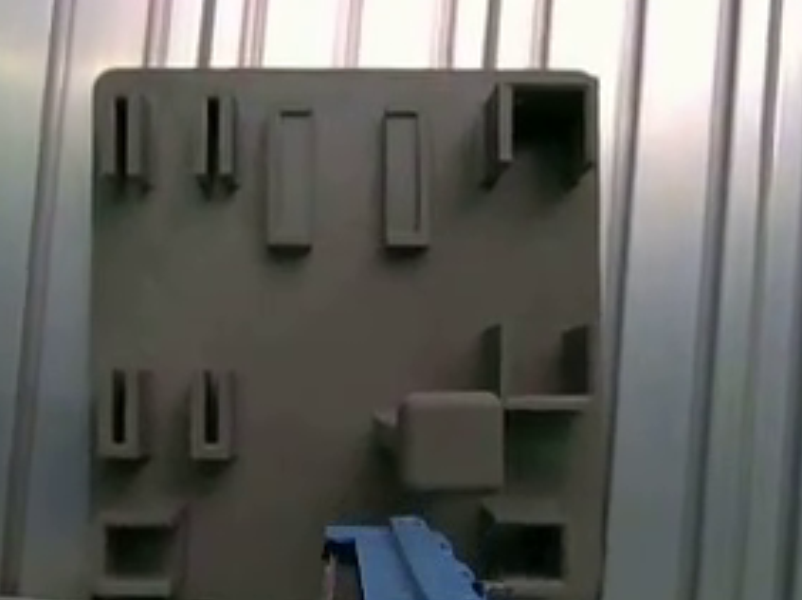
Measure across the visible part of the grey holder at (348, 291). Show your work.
Real size ~ 19.9 cm
Edges: (95, 342), (598, 342)
Size in the image = 598 - 95 = 503 px
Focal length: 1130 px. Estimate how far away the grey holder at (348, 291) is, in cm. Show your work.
Depth = focal length * real size / size in the image = 1130 * 19.9 / 503 = 44.7 cm
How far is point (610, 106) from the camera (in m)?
0.470
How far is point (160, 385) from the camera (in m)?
0.454
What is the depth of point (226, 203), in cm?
45.7
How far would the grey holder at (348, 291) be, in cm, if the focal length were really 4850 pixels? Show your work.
Depth = focal length * real size / size in the image = 4850 * 19.9 / 503 = 191.9 cm
